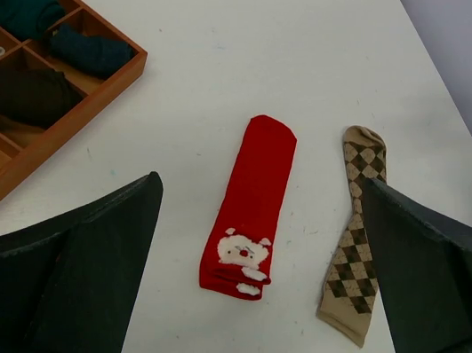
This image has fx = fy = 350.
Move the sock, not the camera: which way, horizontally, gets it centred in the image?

Left

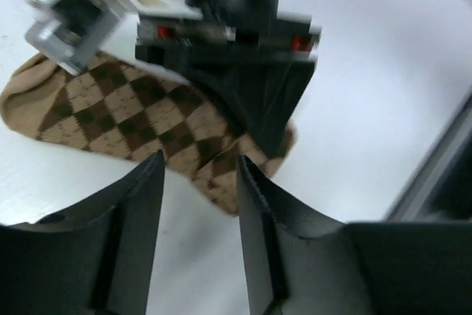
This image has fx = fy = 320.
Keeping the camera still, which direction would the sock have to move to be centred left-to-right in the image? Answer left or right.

Right

